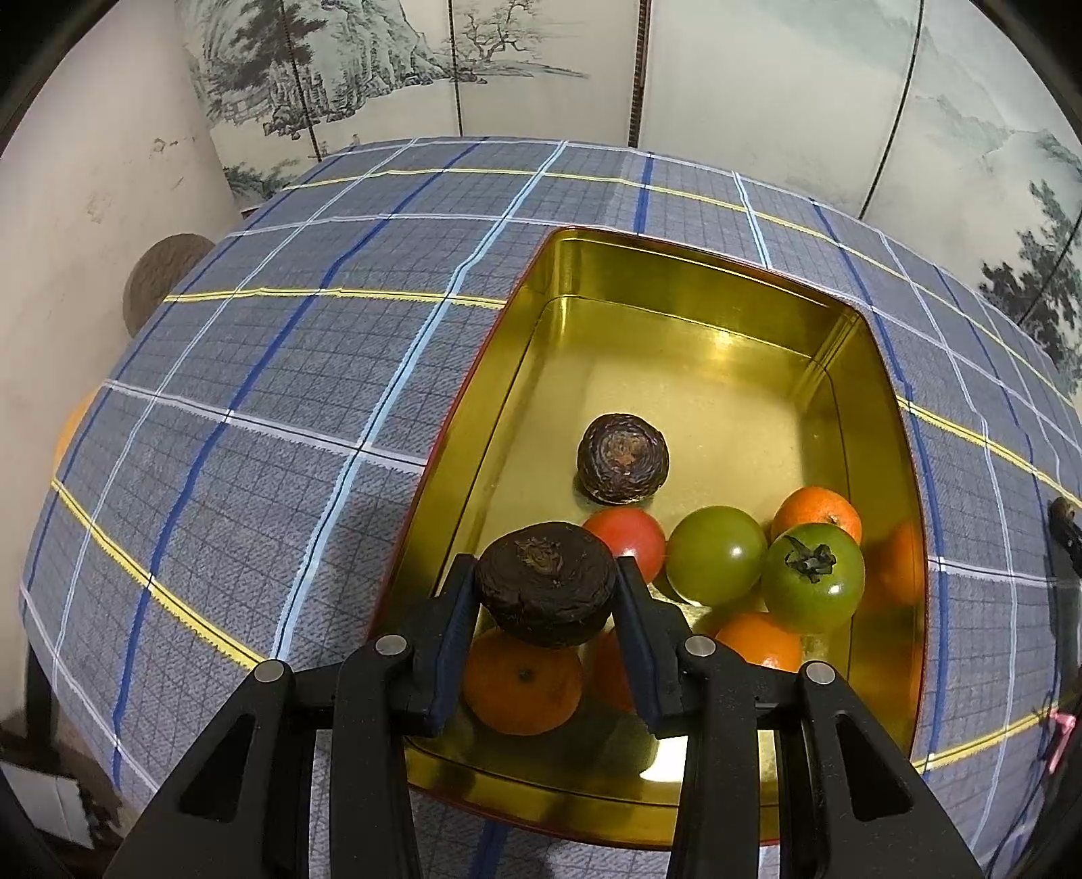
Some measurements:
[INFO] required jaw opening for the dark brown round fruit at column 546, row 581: 34 millimeters
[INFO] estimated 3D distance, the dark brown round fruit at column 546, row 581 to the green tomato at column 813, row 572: 75 millimeters
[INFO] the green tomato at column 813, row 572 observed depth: 95 millimeters
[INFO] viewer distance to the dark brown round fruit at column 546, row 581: 99 millimeters
